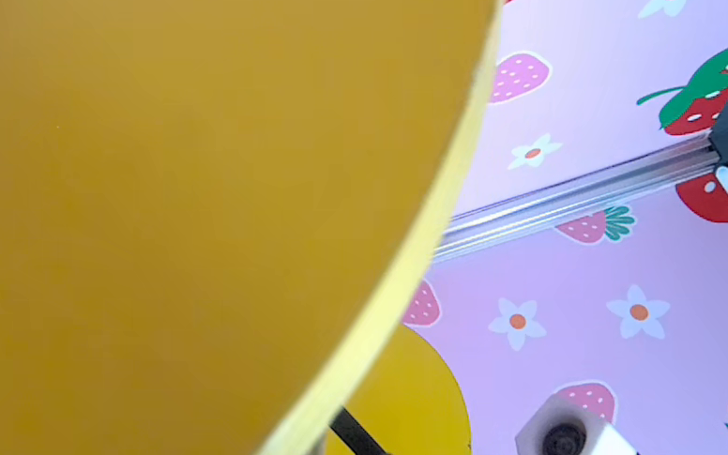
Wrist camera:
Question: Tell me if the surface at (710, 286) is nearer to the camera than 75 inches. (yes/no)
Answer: yes

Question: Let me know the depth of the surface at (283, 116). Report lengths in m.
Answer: 0.06

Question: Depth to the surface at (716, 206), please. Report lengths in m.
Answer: 0.85

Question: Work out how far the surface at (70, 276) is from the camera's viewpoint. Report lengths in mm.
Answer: 60

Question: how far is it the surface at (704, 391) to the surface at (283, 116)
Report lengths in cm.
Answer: 81

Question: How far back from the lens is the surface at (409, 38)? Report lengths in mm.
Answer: 66

